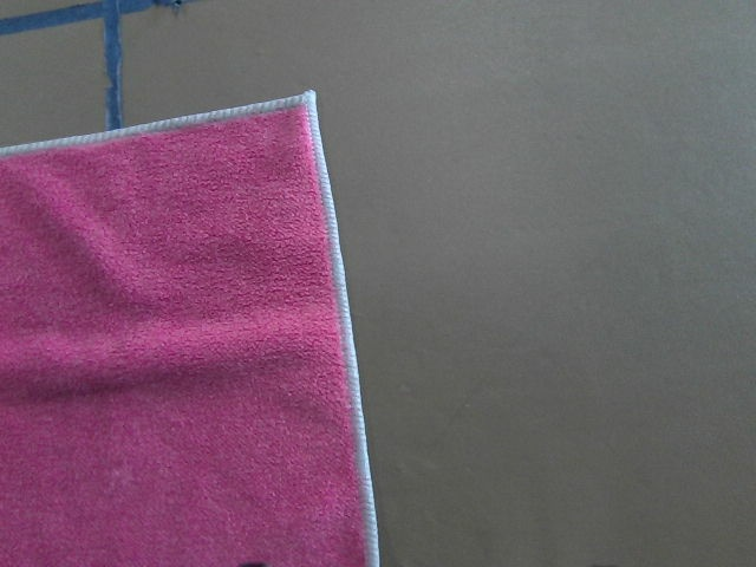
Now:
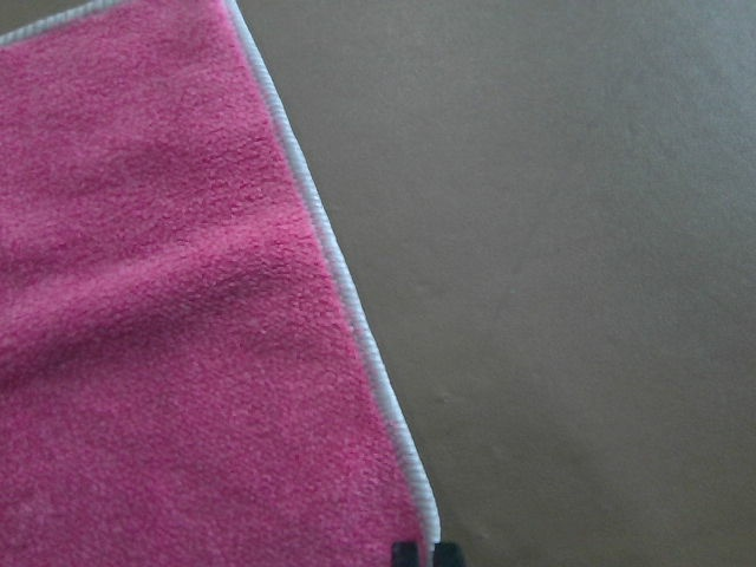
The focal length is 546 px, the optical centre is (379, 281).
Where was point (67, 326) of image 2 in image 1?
[161, 361]
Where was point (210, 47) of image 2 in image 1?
[294, 171]
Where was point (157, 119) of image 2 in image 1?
[246, 220]
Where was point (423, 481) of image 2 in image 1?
[373, 523]
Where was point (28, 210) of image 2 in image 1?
[147, 266]
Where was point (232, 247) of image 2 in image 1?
[280, 330]
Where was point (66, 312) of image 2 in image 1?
[162, 349]
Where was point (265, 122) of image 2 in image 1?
[321, 238]
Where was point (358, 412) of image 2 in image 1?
[341, 465]
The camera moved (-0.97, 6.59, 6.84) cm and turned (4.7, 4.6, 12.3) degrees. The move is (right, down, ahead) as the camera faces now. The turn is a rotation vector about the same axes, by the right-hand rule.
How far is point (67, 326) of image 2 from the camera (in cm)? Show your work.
Match in image 1: (161, 361)
Lens distortion: small
With the camera's turn undone = (161, 361) rotated by (-4.7, -4.6, -12.3) degrees = (132, 463)
Shift in y = 463 − 326 = 137 px
Pixels from centre = 463 − 281 = 182 px
Depth = (focal length × move down − pixels from centre × move ahead) ÷ shift = (546 × 6.59 − 182 × 6.84) ÷ 137 = (3598.14 − 1244.88) ÷ 137 = 2353.26 ÷ 137 = 17.2 cm
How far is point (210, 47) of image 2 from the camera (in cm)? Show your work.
Match in image 1: (294, 171)
Lens distortion: small
With the camera's turn undone = (294, 171) rotated by (-4.7, -4.6, -12.3) degrees = (233, 240)
Shift in y = 240 − 47 = 193 px
Pixels from centre = 240 − 281 = -41 px
Depth = (focal length × move down − pixels from centre × move ahead) ÷ shift = (546 × 6.59 − (-41) × 6.84) ÷ 193 = (3598.14 − (-280.44)) ÷ 193 = 3878.58 ÷ 193 = 20.1 cm
